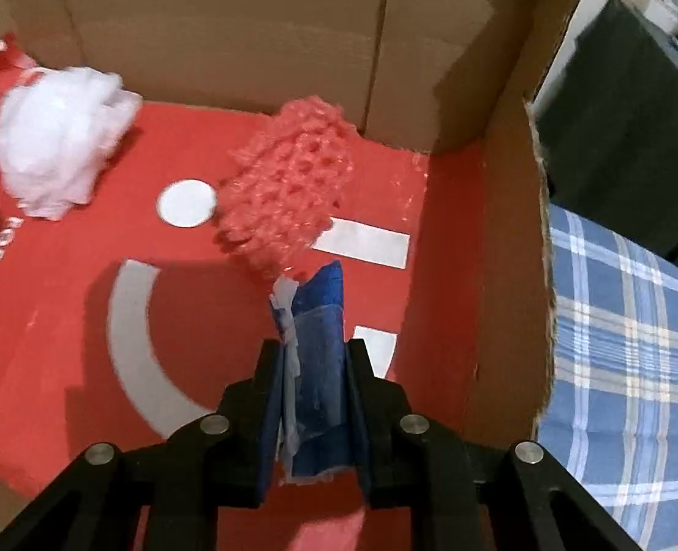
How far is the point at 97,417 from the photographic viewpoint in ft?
0.448

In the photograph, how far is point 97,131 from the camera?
15.7cm

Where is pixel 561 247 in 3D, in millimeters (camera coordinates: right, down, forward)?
(141, -16, 210)

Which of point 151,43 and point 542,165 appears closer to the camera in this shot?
point 542,165

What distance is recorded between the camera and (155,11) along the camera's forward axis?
16.1 cm

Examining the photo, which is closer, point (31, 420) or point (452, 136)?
point (31, 420)

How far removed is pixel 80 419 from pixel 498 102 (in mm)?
261

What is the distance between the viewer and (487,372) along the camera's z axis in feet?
0.416

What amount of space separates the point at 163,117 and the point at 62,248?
11.1 cm

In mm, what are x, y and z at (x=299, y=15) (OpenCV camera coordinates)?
(-18, -131, 158)

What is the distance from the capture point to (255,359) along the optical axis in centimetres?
16.0

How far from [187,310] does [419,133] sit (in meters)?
0.161

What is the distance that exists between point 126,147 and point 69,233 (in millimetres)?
69

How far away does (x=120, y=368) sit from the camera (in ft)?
0.487

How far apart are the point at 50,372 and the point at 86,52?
0.216 metres

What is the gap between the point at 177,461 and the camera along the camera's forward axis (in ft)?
0.214

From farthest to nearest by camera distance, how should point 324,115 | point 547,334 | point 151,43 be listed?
point 151,43 > point 324,115 > point 547,334

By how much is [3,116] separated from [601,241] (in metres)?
0.387

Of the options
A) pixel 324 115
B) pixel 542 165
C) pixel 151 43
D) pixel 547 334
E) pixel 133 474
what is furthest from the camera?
pixel 151 43

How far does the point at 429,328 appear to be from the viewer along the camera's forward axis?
16.7cm

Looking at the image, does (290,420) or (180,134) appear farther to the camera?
(180,134)

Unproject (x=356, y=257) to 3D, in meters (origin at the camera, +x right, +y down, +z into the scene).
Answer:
(0.009, -0.009, 0.189)

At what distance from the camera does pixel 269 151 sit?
0.493 feet
